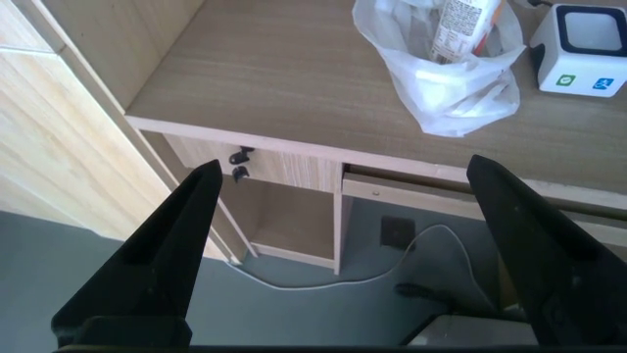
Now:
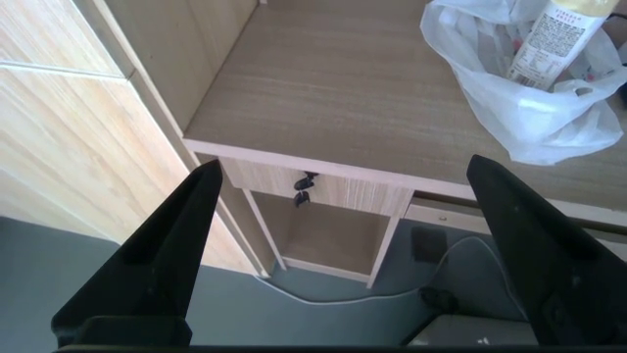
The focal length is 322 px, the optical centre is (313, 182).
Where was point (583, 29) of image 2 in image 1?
[480, 9]
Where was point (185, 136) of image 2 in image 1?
[127, 113]
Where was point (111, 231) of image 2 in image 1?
[82, 217]
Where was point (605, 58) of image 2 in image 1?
[512, 38]
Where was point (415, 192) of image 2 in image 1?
[344, 166]
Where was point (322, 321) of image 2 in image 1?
[290, 305]
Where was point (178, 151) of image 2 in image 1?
[122, 128]
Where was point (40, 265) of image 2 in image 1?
[19, 253]
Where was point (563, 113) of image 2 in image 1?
[458, 84]
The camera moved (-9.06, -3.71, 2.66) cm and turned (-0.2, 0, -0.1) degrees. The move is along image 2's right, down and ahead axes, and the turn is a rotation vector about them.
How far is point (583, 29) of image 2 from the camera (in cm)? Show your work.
Match in image 1: (480, 9)
Lens distortion: small
With the camera's turn undone = (480, 9) rotated by (0.2, 0, 0.1) degrees = (481, 8)
Parallax in x = 481 - 583 = -102 px
Pixels from centre = 481 - 313 = 168 px
Depth = (focal length * move right - pixels from centre * move ahead) / parallax = (322 * (-9.06) - 168 * 2.66) / (-102) = (-2917.32 - 446.88) / (-102) = -3364.2 / (-102) = 33.0 cm
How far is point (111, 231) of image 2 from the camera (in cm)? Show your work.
Match in image 1: (82, 217)
Lens distortion: small
With the camera's turn undone = (82, 217) rotated by (0.2, 0, 0.1) degrees = (82, 215)
Parallax in x = 82 - 111 = -29 px
Pixels from centre = 82 - 313 = -231 px
Depth = (focal length * move right - pixels from centre * move ahead) / parallax = (322 * (-9.06) - (-231) * 2.66) / (-29) = (-2917.32 - (-614.46)) / (-29) = -2302.86 / (-29) = 79.4 cm
